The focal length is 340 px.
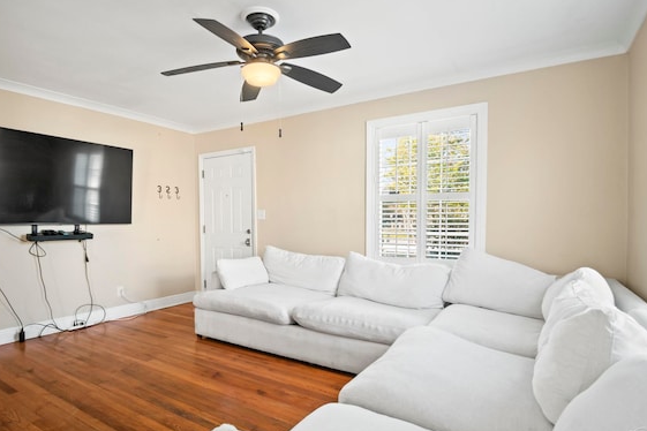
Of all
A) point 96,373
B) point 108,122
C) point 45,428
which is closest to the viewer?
point 45,428

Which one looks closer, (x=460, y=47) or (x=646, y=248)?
(x=646, y=248)

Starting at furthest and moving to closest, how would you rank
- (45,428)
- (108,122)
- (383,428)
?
(108,122), (45,428), (383,428)

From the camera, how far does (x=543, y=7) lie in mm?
2240

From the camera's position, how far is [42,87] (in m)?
3.53

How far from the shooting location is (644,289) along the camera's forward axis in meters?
2.21

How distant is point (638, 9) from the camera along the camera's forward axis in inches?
88.3

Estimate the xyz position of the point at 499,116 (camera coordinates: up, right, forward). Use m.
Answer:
(0.89, 1.59, 3.12)

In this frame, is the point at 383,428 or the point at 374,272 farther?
the point at 374,272

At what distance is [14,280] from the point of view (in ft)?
11.2

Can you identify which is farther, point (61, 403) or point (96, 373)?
point (96, 373)

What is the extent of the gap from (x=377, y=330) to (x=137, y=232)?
3.48m

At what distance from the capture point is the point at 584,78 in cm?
281

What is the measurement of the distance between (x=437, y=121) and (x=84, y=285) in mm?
4290

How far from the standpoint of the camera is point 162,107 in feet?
13.8

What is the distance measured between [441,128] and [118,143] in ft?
12.5

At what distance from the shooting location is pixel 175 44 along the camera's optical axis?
105 inches

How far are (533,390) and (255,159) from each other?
157 inches

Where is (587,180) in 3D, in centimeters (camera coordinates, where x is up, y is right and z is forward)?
(28, 215, 280)

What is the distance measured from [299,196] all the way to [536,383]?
10.8 ft

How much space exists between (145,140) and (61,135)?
3.12ft

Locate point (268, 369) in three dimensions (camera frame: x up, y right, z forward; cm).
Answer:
(-126, -45, 278)

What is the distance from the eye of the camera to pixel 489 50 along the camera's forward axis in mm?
2806
